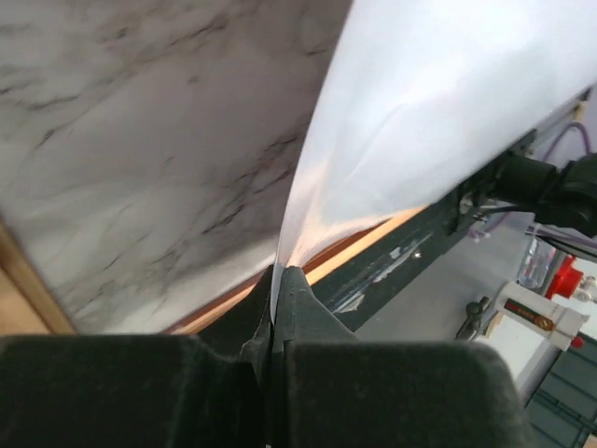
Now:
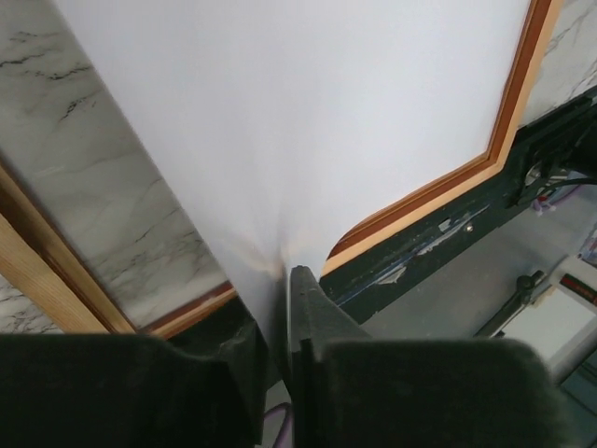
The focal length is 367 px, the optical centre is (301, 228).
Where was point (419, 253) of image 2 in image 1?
[375, 280]
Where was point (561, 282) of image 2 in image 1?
[505, 306]
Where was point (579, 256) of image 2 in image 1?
[517, 281]
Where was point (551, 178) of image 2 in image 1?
[482, 208]
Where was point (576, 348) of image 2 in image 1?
[530, 376]
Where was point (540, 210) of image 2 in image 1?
[477, 237]
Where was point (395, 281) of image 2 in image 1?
[355, 308]
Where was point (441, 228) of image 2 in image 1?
[392, 255]
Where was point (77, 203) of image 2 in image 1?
[47, 228]
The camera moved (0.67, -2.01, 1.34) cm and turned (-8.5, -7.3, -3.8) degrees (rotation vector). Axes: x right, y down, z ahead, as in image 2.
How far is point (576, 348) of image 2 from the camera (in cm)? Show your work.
Same point in image 1: (530, 376)
Lens distortion: small
Corrected for the turn = (530, 376) rotated by (8.5, 7.3, 3.8) degrees = (577, 343)
Parallax in y = 343 - 348 = -5 px, too small to triangulate
Depth by eye ≈ 191.2 cm
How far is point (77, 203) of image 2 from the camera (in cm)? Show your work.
Same point in image 1: (47, 228)
Lens distortion: small
Corrected for the turn = (47, 228) rotated by (8.5, 7.3, 3.8) degrees = (110, 161)
Parallax in y = 161 - 203 = -42 px
Pixels from centre = 161 - 228 = -67 px
Depth = (focal length × move down - pixels from centre × move ahead) / parallax = (367 × (-2.01) - (-67) × 1.34) / (-42) = (-737.67 - (-89.78)) / (-42) = -647.89 / (-42) = 15.4 cm
